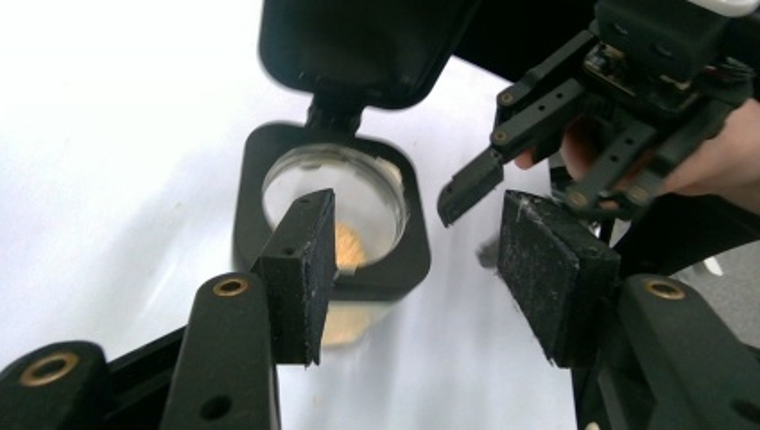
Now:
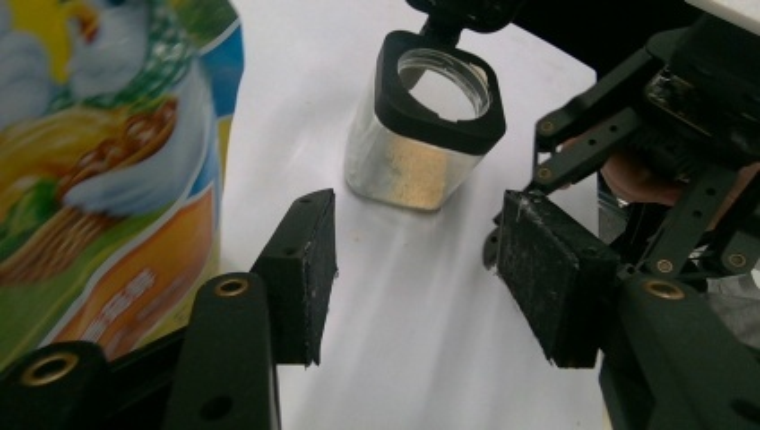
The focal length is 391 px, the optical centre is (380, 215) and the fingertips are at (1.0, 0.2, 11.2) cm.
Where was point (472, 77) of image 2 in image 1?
[382, 178]
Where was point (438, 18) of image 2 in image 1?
[327, 99]
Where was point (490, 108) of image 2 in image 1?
[406, 230]
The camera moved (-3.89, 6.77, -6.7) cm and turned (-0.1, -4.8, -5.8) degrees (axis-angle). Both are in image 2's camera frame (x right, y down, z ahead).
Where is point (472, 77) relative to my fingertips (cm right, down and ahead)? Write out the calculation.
Same point in image 1: (382, 178)
Lens distortion: small
Without the rotation = (382, 178) rotated by (0.1, 4.8, 5.8) degrees = (419, 179)
Disparity in y = 179 - 77 = 102 px
Pixels from centre = 179 - 215 = -36 px
Depth = (focal length · move down - pixels from centre · move ahead) / disparity = (391 · 6.77 - (-36) · (-6.7)) / 102 = (2647.07 - 241.2) / 102 = 2405.87 / 102 = 23.6 cm
Right of the camera = (x - centre x) · depth / focal length = (472 - 380) · 23.6 / 391 = 5.6 cm
Down from the camera = (y - centre y) · depth / focal length = (77 - 215) · 23.6 / 391 = -8.3 cm
From the fingertips = (right, down, depth) - fingertips = (5.6, -8.3, 23.6) - (1.0, 0.2, 11.2) = (4.6, -8.5, 12.4) cm
Would closing now pinch that exact spot? no
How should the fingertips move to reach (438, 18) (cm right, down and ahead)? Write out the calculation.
Same point in image 1: (327, 99)
Lens distortion: small
Without the rotation = (327, 99) rotated by (0.1, 4.8, 5.8) degrees = (372, 96)
Disparity in y = 96 - 18 = 78 px
Pixels from centre = 96 - 215 = -119 px
Depth = (focal length · move down - pixels from centre · move ahead) / disparity = (391 · 6.77 - (-119) · (-6.7)) / 78 = (2647.07 - 797.3) / 78 = 1849.77 / 78 = 23.7 cm
Right of the camera = (x - centre x) · depth / focal length = (438 - 380) · 23.7 / 391 = 3.5 cm
Down from the camera = (y - centre y) · depth / focal length = (18 - 215) · 23.7 / 391 = -11.9 cm
From the fingertips = (right, down, depth) - fingertips = (3.5, -11.9, 23.7) - (1.0, 0.2, 11.2) = (2.5, -12.1, 12.5) cm
Would closing now pinch that exact spot? no
